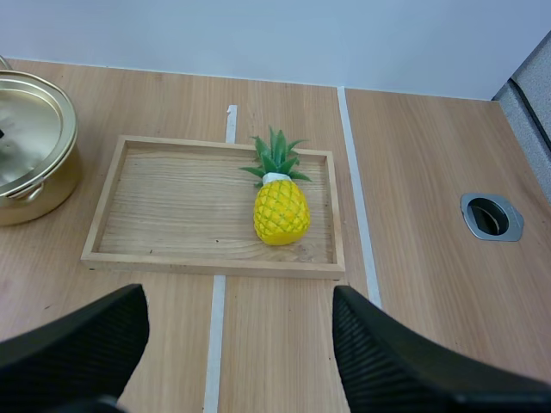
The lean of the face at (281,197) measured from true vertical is 79°.
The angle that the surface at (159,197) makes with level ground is 0°.
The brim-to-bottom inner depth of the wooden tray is 15 mm.
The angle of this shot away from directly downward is 31°.
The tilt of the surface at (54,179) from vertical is 19°.
